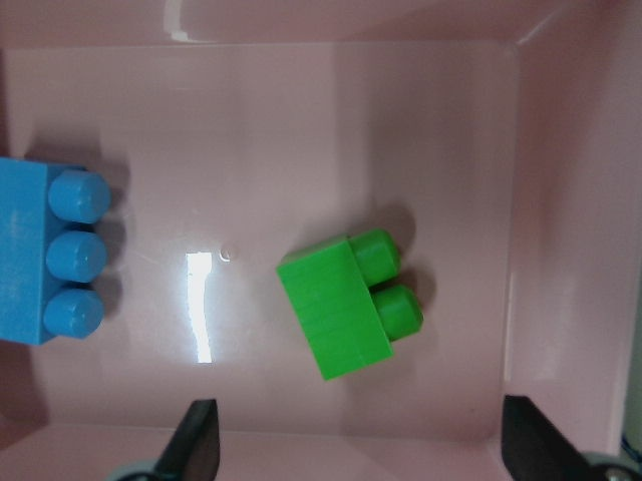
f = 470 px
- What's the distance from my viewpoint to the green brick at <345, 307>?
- Estimated at 0.229 m.
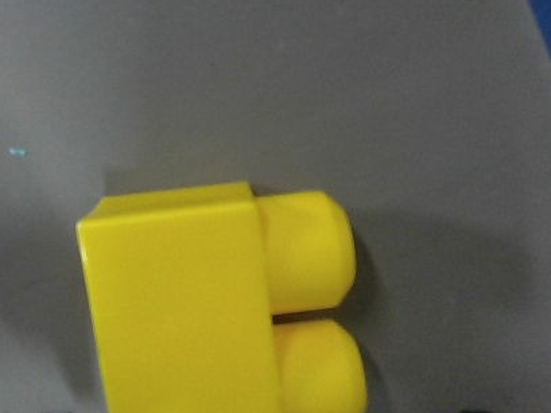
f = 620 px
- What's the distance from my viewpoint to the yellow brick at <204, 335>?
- Estimated at 0.133 m.
